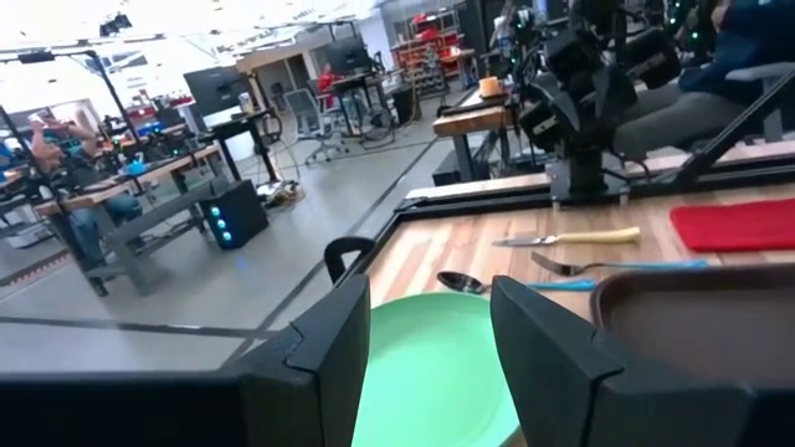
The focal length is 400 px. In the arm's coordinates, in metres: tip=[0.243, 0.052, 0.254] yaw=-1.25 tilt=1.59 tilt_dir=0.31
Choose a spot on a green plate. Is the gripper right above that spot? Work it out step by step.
Green plate: pixel (435, 374)
Where the gripper would land: below the picture
Error right in the picture ~ -0.033 m
Error up in the picture ~ 0.265 m
Picture right, in the arm's axes = (cos(yaw), sin(yaw)) = (cos(-1.25), sin(-1.25)) = (0.315, -0.949)
Picture up, in the arm's axes = (-sin(yaw), cos(yaw)) = (0.949, 0.315)
Move = error right * picture right + error up * picture up = -0.033 * (0.315, -0.949) + 0.265 * (0.949, 0.315) = (0.241, 0.115) m
Target = tip + move = (0.243, 0.052) + (0.241, 0.115) = (0.484, 0.167) m
Length of the move = sqrt(0.241**2 + 0.115**2) = 0.267 m
Lined up (within 0.02 m)? 0.267 >= 0.02, so no
